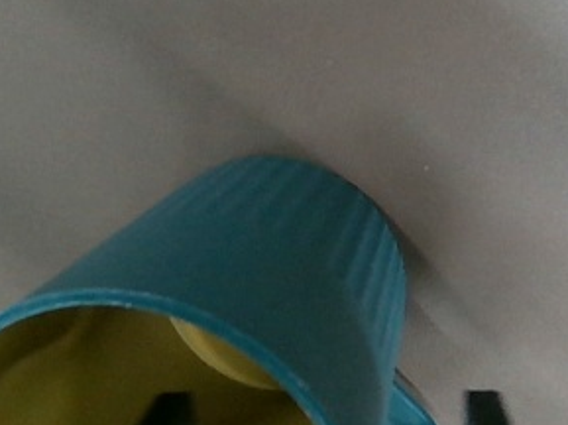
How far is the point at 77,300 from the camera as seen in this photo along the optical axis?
129 millimetres

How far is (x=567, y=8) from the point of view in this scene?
0.564 feet

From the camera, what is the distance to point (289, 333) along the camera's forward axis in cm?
12.9

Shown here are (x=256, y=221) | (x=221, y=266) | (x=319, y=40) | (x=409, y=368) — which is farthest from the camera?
(x=409, y=368)

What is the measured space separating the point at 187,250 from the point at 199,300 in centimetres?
1.8

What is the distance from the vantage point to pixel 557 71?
6.98 inches

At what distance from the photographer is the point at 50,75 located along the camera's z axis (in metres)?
0.213

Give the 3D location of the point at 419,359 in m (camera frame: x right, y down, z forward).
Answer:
(0.038, 0.040, 0.212)

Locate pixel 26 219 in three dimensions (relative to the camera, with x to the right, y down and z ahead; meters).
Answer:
(-0.073, 0.001, 0.230)

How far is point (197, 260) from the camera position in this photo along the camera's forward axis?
137 mm

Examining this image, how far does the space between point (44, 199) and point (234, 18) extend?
0.257ft

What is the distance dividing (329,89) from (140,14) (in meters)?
0.053

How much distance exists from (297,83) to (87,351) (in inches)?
3.32

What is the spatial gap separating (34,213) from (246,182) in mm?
77

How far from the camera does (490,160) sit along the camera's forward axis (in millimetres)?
189

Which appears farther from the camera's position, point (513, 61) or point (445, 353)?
point (445, 353)

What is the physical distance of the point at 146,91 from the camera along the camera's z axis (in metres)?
0.207

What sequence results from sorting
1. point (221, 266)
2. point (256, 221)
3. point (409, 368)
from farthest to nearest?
point (409, 368) → point (256, 221) → point (221, 266)

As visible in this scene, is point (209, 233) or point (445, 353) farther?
point (445, 353)

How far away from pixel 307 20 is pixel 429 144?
0.145 feet

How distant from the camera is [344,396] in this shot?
131 mm

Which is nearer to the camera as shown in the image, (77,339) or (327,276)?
(327,276)

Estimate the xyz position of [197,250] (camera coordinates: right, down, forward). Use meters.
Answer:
(-0.015, 0.007, 0.141)
